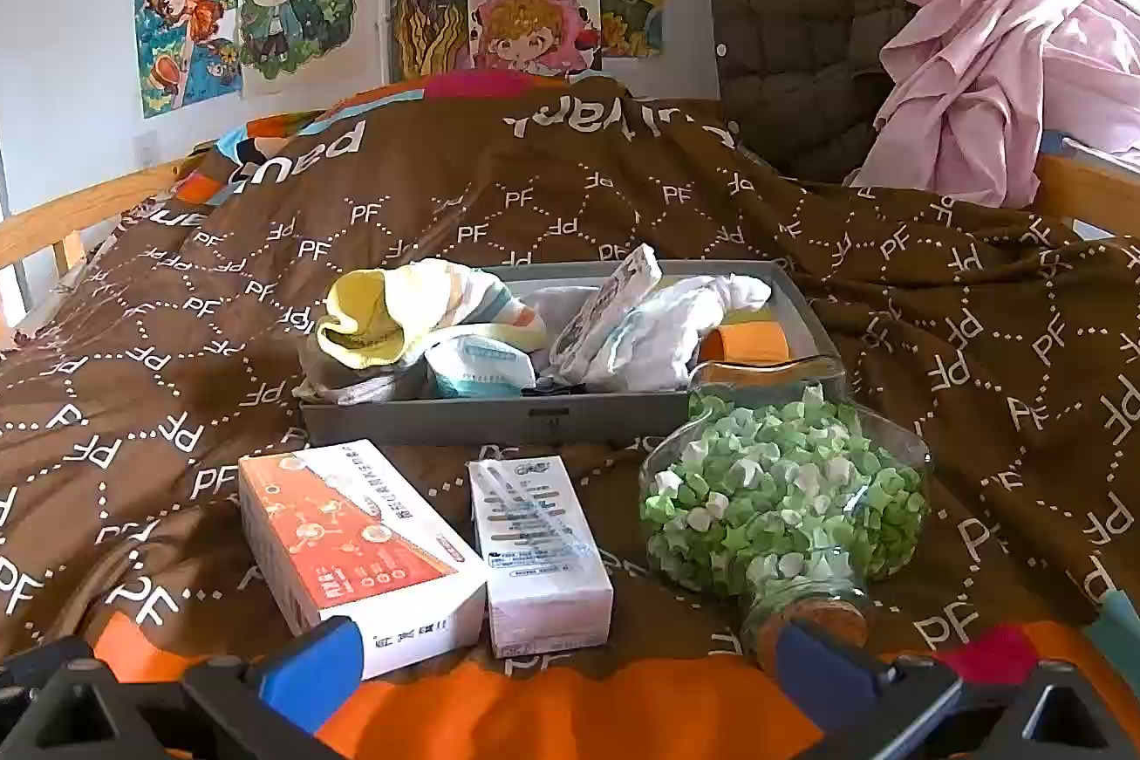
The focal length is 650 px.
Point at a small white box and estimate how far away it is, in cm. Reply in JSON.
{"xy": [541, 545], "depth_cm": 28.9}
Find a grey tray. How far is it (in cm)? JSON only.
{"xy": [475, 414], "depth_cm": 38.3}
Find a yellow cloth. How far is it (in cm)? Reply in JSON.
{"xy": [366, 310], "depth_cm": 36.9}
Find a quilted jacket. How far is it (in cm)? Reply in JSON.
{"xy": [807, 9], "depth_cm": 68.6}
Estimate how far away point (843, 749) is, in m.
0.065
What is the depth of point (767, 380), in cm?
32.4
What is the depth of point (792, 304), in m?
0.504
